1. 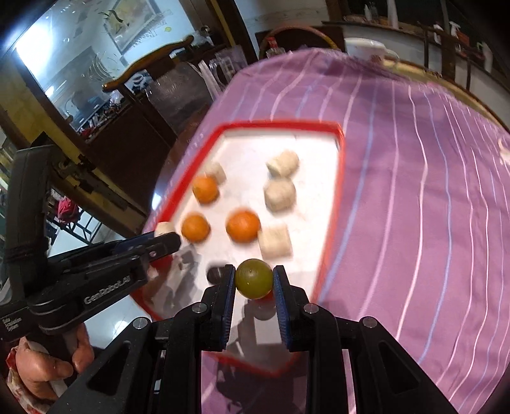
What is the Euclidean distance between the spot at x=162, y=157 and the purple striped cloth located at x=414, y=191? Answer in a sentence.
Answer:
From the spot at x=162, y=157 to the purple striped cloth located at x=414, y=191 it is 48.6 inches.
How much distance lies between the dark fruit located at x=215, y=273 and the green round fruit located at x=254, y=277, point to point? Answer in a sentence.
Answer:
The actual distance between the dark fruit located at x=215, y=273 and the green round fruit located at x=254, y=277 is close to 3.3 inches.
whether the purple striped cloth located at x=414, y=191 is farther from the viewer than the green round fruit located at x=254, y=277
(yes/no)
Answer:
yes
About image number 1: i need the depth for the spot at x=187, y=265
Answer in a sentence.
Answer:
The image puts the spot at x=187, y=265 at a depth of 8.7 inches.
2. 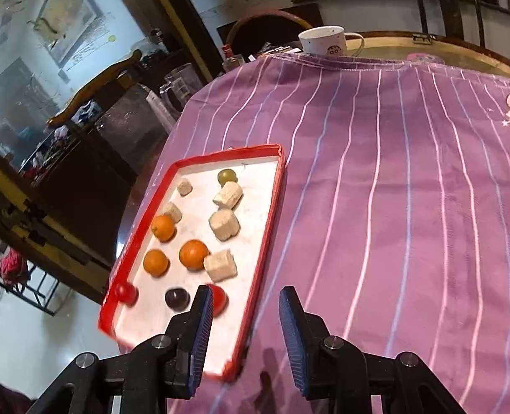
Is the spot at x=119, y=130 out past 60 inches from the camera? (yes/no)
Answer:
no
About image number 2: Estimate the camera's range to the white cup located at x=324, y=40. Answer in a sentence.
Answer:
The scene depth at the white cup located at x=324, y=40 is 16.9 inches.
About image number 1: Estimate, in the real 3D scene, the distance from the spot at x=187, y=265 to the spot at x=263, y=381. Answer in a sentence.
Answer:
A straight line from the spot at x=187, y=265 to the spot at x=263, y=381 would be 6.0 inches long.
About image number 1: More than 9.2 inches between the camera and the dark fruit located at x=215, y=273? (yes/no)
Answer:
no
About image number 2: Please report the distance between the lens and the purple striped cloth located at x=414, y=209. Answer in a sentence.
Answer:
Seen from the camera, the purple striped cloth located at x=414, y=209 lies at a depth of 9.6 inches.
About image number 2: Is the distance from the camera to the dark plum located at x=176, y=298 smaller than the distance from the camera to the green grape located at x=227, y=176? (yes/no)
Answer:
yes
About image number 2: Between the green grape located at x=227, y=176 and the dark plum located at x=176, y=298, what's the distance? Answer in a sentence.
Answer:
The 3D distance between the green grape located at x=227, y=176 and the dark plum located at x=176, y=298 comes to 7.2 inches.
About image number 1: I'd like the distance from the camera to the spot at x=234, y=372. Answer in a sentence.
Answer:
From the look of it, the spot at x=234, y=372 is 5.7 inches from the camera.
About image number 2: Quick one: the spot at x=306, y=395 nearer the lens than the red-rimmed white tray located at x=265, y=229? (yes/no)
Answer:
yes
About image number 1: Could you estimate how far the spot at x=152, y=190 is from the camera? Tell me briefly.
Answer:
The scene depth at the spot at x=152, y=190 is 46.1 inches.
